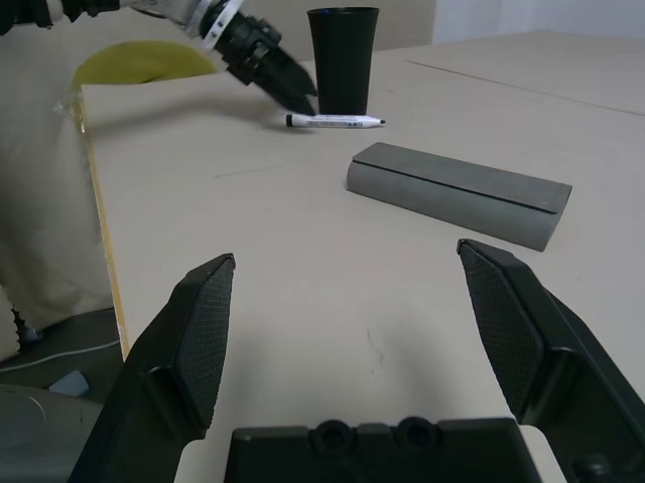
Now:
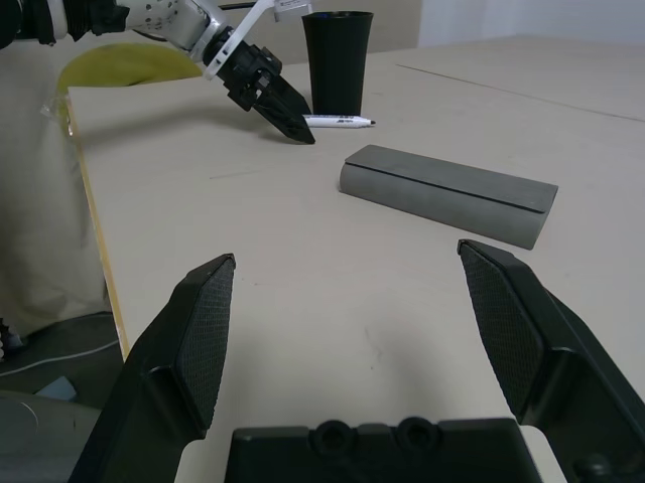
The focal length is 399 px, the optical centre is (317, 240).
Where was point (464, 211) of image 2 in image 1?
[473, 211]
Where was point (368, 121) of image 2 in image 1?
[378, 120]
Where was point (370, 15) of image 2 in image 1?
[376, 11]
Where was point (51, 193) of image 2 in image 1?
[66, 190]
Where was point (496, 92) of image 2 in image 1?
[510, 89]
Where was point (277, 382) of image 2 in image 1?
[276, 384]
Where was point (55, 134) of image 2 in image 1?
[70, 132]
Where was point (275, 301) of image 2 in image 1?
[277, 301]
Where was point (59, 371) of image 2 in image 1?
[74, 365]
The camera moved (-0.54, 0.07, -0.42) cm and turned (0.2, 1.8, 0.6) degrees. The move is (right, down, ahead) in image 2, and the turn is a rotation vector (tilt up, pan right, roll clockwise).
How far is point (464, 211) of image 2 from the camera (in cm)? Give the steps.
In image 1: (473, 211)
Lens distortion: small
Without the rotation = (473, 211) rotated by (-0.2, -1.8, -0.6) degrees = (458, 211)
Disparity in x = 458 − 464 = -6 px, too small to triangulate
Depth ≈ 28.3 cm
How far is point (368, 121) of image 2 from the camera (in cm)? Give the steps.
In image 1: (378, 120)
Lens distortion: small
Without the rotation = (378, 120) rotated by (-0.2, -1.8, -0.6) degrees = (364, 121)
Disparity in x = 364 − 368 = -4 px, too small to triangulate
Depth ≈ 46.8 cm
